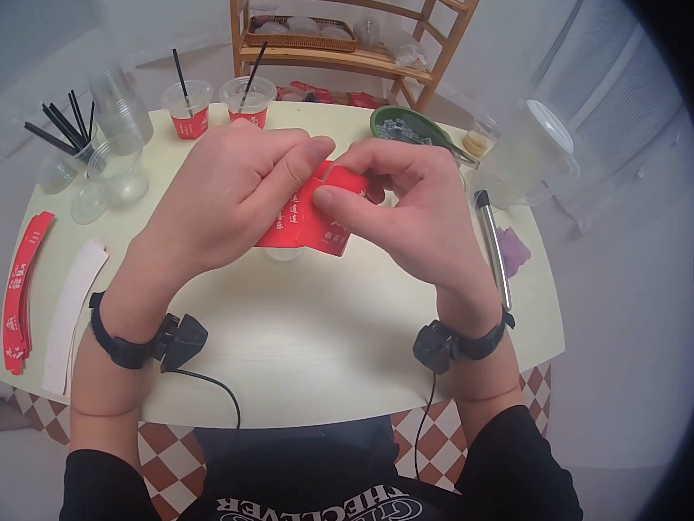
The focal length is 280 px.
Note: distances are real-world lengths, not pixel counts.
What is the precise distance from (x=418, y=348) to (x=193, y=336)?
0.20 m

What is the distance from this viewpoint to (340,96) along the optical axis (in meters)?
1.02

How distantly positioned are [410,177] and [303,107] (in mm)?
450

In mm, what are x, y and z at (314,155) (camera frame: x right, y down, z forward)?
(-17, -61, 151)

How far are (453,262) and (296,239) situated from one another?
10.7 cm

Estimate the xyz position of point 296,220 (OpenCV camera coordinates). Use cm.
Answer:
(-3.3, -2.7, 18.1)

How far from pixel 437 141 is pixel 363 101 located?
680 mm

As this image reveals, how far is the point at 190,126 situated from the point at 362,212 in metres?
0.41

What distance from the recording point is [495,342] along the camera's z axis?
0.769 feet

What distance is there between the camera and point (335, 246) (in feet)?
0.66

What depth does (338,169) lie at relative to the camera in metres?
0.17

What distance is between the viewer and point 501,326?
234 mm

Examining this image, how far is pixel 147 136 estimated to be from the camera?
0.39 meters

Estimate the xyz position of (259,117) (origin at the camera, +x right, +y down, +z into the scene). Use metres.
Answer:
(-0.142, -0.252, 0.417)

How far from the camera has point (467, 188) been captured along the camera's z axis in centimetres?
51.6

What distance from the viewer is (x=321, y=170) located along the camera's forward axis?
173mm

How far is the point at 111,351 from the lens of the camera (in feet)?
0.52
